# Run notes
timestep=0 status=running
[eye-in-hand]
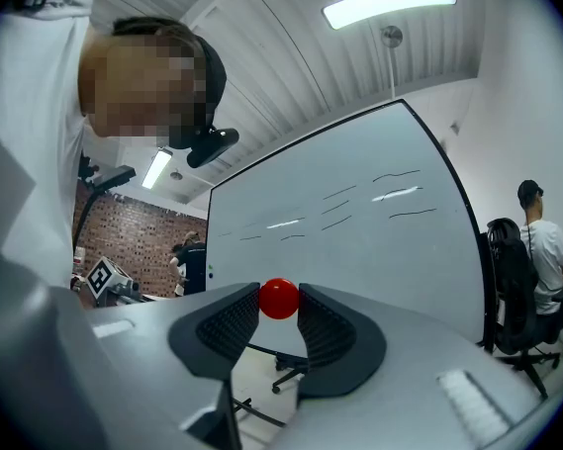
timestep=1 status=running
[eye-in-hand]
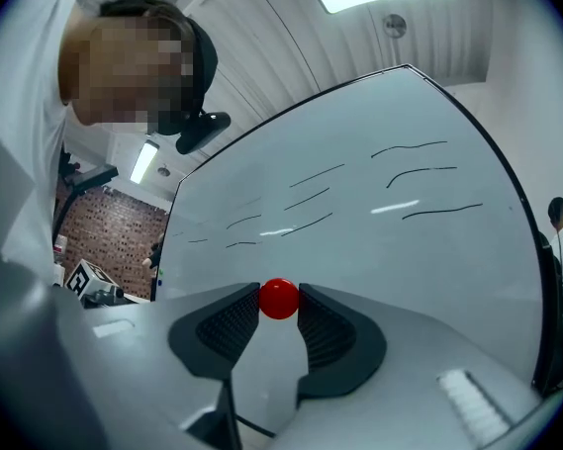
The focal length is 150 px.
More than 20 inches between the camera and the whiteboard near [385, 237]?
nope
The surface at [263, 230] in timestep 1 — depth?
Roughly 13.6 inches from the viewpoint.
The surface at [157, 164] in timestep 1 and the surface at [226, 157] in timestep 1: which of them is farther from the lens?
The more distant is the surface at [157, 164] in timestep 1.
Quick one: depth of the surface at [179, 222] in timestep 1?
Depth: 24.7 inches.
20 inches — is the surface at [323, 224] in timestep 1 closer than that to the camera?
yep
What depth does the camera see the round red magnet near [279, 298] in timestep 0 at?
Around 4.0 inches.
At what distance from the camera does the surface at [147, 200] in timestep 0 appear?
Approximately 107.9 inches.
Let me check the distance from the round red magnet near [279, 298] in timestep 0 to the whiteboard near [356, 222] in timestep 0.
Roughly 17.5 inches in a straight line.
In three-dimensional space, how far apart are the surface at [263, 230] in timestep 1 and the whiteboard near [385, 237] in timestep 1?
My estimate is 9.7 inches.
